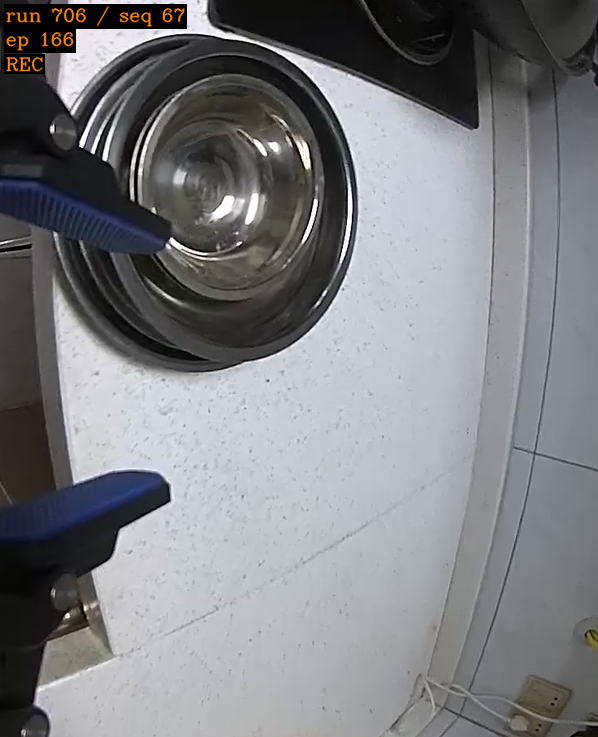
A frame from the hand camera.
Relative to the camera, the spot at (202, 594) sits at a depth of 357 millimetres.
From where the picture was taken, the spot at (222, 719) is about 402 millimetres away.
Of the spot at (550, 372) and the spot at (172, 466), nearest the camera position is the spot at (172, 466).
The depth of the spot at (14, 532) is 72 millimetres.
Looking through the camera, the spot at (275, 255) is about 298 millimetres away.
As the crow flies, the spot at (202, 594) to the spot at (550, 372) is 508 millimetres.
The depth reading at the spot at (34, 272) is 253 millimetres.
